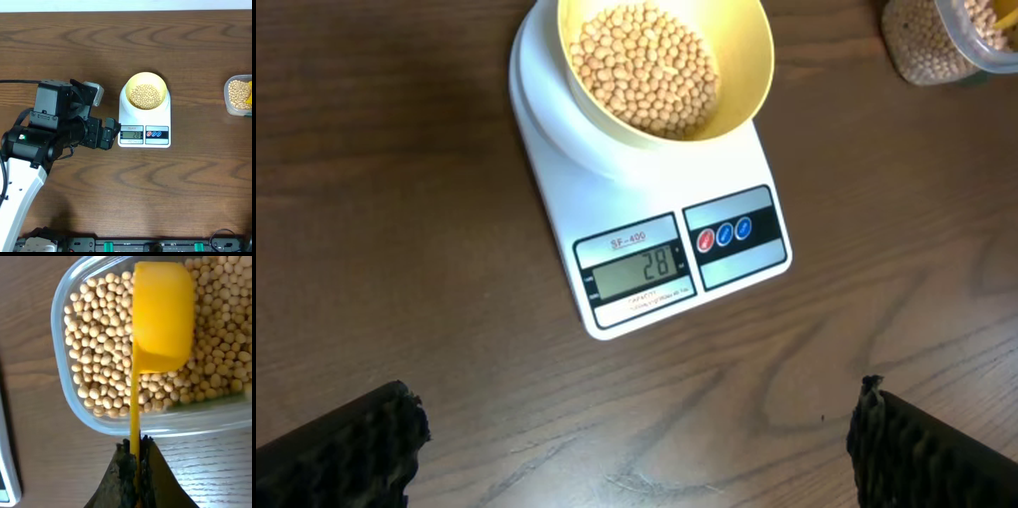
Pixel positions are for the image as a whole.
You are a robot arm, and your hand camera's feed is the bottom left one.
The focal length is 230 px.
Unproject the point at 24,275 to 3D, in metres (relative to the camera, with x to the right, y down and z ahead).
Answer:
(-0.117, -0.123, 0.264)

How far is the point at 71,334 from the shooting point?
15.4 cm

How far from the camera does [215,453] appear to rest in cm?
18.7

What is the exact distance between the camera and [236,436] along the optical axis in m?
0.179

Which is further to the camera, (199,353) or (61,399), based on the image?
(61,399)

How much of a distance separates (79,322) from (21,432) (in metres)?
0.188

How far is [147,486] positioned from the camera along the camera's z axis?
0.065 meters

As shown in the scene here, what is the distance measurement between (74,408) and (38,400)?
0.430 feet

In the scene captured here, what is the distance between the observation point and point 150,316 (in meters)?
0.112

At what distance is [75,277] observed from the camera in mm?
147

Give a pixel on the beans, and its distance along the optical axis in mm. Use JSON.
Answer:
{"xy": [99, 347], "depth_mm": 149}

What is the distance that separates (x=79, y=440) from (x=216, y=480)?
5.46 inches

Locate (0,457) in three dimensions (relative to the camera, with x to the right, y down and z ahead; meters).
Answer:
(-0.145, 0.087, 0.265)

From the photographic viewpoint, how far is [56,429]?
255 mm

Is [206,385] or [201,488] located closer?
[206,385]

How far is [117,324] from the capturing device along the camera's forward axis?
0.145 metres

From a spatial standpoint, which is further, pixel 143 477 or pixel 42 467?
pixel 42 467

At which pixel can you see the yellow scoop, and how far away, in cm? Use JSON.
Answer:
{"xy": [161, 315], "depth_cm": 11.2}

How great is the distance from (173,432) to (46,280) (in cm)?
21.8
